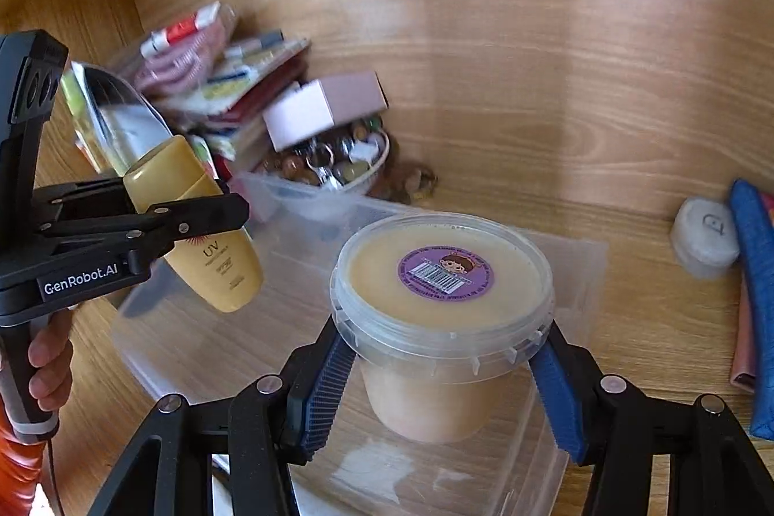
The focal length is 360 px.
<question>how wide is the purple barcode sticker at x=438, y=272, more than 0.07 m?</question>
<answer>no</answer>
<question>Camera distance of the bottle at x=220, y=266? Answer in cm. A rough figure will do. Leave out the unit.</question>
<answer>16</answer>
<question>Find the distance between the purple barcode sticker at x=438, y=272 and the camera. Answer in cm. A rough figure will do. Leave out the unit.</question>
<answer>10</answer>
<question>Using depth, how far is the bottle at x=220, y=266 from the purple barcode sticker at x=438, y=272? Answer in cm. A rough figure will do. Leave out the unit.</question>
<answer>13</answer>
